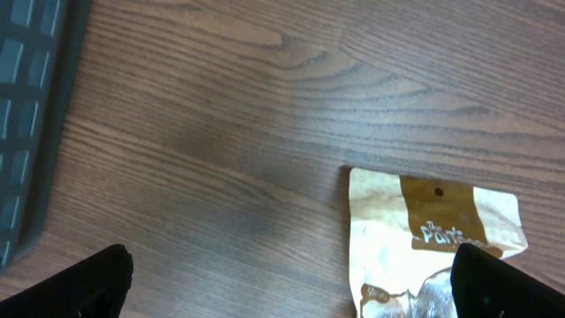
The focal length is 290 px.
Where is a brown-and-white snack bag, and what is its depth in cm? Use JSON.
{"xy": [418, 215], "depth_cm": 24.1}
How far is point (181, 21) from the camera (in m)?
0.243
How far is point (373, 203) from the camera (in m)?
0.250
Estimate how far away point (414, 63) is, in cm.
24.4
